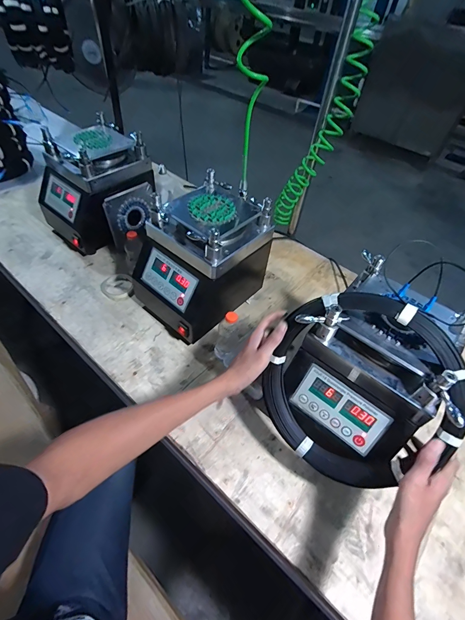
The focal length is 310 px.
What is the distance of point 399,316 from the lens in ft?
1.523

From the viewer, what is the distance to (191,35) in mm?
1231

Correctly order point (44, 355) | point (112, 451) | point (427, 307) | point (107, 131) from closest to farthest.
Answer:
point (112, 451), point (427, 307), point (107, 131), point (44, 355)

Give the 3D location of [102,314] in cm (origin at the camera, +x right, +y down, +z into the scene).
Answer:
(-34.6, 1.2, 83.2)

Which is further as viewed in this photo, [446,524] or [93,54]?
[93,54]

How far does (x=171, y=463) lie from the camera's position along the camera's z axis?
1179 mm

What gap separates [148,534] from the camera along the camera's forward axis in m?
1.110

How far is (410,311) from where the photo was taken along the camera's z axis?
0.460m

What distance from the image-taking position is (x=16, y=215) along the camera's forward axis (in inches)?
43.10

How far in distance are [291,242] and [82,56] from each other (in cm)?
167.0

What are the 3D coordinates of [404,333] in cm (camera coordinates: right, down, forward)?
(27.3, 3.7, 49.4)

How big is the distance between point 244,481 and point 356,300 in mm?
394

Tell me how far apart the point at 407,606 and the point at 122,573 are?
476 mm

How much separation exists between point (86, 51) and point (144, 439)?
7.018 feet

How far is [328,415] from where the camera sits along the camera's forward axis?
0.553 meters

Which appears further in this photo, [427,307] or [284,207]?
[284,207]

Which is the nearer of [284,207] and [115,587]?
[115,587]

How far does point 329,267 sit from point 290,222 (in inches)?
8.31

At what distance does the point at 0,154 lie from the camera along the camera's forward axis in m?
1.211

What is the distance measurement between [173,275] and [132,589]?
23.88 inches

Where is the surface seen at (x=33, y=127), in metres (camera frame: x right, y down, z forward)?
(-0.911, -0.835, 1.433)

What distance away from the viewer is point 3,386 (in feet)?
2.967

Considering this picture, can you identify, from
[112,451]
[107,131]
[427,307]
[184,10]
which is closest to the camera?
[112,451]
